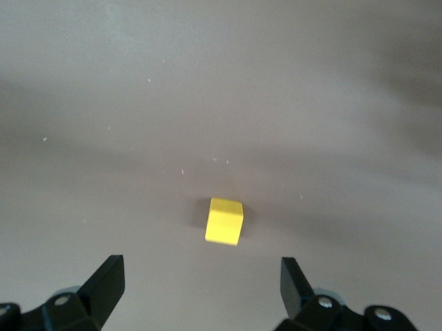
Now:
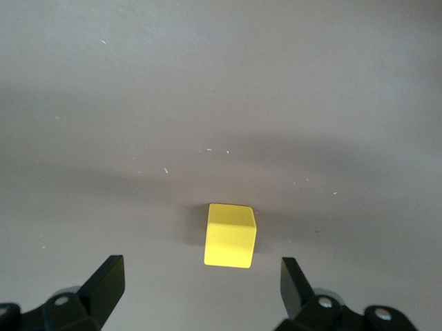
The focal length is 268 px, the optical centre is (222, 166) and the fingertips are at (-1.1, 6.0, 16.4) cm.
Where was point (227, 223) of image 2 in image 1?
[223, 211]
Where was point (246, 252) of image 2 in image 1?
[235, 233]
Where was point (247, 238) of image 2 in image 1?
[237, 223]
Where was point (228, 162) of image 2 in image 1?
[228, 168]
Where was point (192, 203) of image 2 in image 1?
[198, 196]
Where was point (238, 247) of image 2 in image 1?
[230, 229]
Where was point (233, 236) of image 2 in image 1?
[227, 220]
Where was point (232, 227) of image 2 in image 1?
[227, 214]
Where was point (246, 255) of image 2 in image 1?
[235, 235]
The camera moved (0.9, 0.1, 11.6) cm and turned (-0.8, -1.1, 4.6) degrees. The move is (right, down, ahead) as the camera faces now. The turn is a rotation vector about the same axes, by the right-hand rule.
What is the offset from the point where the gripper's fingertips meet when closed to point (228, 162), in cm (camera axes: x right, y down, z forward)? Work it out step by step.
Match in image 1: (228, 168)
Lens distortion: small
With the camera's turn undone = (228, 168) rotated by (0.8, 1.1, -4.6) degrees = (233, 164)
Disparity in x = 233 - 228 = 5 px, too small to triangulate
Depth by eye ≈ 29.5 cm
Right of the camera = (x - centre x) · depth / focal length = (228 - 222) · 29.5 / 268 = 0.7 cm
Down from the camera = (y - centre y) · depth / focal length = (162 - 166) · 29.5 / 268 = -0.4 cm
Offset = (right, down, depth) - fingertips = (0.7, -0.4, 29.5) - (-1.1, 6.0, 16.4) = (1.8, -6.4, 13.1) cm
If I closed now, would that point be between the fingertips? no
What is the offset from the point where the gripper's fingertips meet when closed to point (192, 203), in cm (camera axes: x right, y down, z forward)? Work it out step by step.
Match in image 1: (198, 196)
Lens distortion: small
With the camera's turn undone = (198, 196) rotated by (0.8, 1.1, -4.6) degrees = (206, 194)
Disparity in x = 206 - 192 = 14 px
Pixels from centre = 206 - 222 = -16 px
Depth = (focal length · move right - pixels from centre · move ahead) / disparity = (268 · 0.9 - (-16) · 11.6) / 14 = (241.2 - (-185.6)) / 14 = 426.8 / 14 = 30.5 cm
Right of the camera = (x - centre x) · depth / focal length = (192 - 222) · 30.5 / 268 = -3.4 cm
Down from the camera = (y - centre y) · depth / focal length = (203 - 166) · 30.5 / 268 = 4.2 cm
Offset = (right, down, depth) - fingertips = (-3.4, 4.2, 30.5) - (-1.1, 6.0, 16.4) = (-2.3, -1.8, 14.1) cm
If I closed now, would that point be between the fingertips? no
